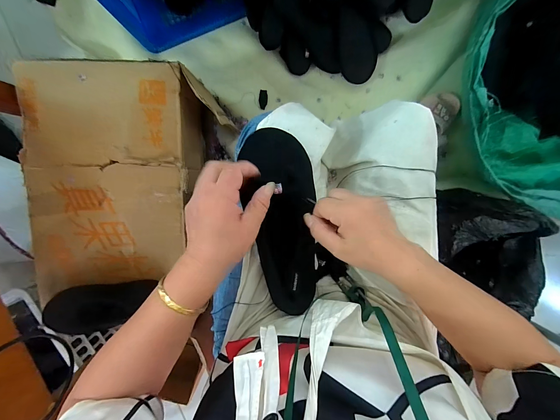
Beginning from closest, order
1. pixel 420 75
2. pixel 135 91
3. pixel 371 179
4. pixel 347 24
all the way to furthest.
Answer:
pixel 371 179 < pixel 135 91 < pixel 347 24 < pixel 420 75

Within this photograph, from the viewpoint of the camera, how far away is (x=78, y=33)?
0.715 metres

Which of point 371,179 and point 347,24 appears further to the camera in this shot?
point 347,24

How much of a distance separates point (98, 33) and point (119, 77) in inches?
15.70

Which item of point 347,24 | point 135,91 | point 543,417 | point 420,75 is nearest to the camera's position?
point 543,417

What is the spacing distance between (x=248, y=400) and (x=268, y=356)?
0.129ft

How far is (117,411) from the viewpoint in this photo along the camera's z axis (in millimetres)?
241

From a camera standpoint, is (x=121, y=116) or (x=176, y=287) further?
(x=121, y=116)

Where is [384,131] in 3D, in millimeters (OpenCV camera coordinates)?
(156, -118, 392)

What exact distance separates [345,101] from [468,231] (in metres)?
0.485

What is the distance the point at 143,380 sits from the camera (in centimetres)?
27.3

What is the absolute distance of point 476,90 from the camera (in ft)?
1.863

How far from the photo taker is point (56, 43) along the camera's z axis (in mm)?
778

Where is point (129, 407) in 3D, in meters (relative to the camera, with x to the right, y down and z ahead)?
(-0.142, 0.186, 0.247)

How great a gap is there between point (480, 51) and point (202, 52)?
0.692 metres

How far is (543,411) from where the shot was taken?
227mm

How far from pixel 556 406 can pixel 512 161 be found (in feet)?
2.111

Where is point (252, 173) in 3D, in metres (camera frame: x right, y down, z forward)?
(-0.032, -0.042, 0.300)

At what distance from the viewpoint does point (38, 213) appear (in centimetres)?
51.8

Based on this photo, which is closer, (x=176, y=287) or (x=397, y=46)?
(x=176, y=287)

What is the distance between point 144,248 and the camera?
1.810ft

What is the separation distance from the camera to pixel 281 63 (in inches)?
30.41

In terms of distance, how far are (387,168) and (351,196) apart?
11.6cm
